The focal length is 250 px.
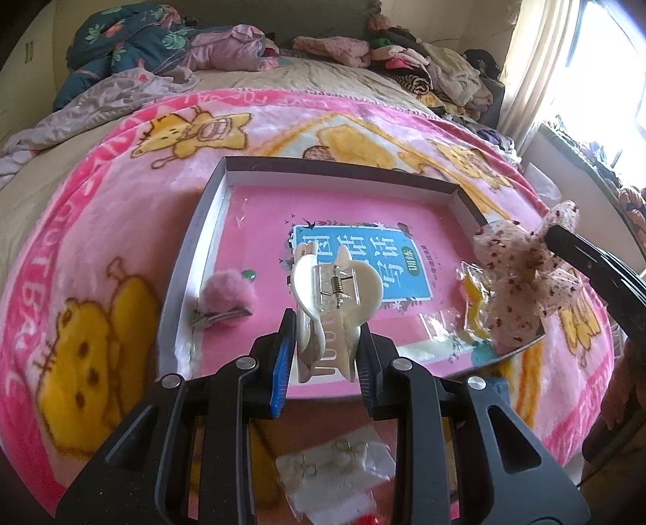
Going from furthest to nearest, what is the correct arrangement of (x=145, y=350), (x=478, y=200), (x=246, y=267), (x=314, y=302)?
(x=478, y=200)
(x=246, y=267)
(x=145, y=350)
(x=314, y=302)

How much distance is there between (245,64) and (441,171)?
0.92 metres

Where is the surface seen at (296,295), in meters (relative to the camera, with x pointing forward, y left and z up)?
(0.096, 0.010, -0.014)

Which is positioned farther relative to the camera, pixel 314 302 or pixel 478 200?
pixel 478 200

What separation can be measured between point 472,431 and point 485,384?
0.065ft

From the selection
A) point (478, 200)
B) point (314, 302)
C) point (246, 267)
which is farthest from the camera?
point (478, 200)

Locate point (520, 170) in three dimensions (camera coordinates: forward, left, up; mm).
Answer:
(1134, -1254, 554)

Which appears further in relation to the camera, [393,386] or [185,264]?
[185,264]

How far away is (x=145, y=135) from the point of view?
0.32 meters

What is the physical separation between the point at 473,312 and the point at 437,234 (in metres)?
0.11

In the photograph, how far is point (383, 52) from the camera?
3.703ft

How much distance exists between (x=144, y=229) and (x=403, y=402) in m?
0.25

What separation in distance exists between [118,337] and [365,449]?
0.19m

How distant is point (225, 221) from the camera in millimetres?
227

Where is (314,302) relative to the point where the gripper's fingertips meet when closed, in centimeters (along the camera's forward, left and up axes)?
(-3.1, 0.3, 1.7)

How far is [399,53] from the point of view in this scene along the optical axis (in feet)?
3.56

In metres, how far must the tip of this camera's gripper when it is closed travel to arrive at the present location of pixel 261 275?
0.08

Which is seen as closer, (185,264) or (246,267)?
(185,264)

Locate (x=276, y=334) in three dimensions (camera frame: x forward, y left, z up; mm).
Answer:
(96, 18, -31)

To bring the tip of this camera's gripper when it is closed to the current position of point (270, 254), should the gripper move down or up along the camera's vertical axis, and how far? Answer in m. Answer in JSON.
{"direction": "up", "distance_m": 0.038}

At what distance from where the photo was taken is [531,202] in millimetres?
419

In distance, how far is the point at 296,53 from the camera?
1.21 metres

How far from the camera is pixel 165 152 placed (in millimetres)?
290

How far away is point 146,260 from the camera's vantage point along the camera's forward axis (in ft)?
0.58

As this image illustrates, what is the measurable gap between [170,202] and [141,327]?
141 millimetres

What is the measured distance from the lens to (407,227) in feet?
0.87

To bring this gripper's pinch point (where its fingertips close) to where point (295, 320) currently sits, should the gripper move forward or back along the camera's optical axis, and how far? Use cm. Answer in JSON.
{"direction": "back", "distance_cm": 2.6}
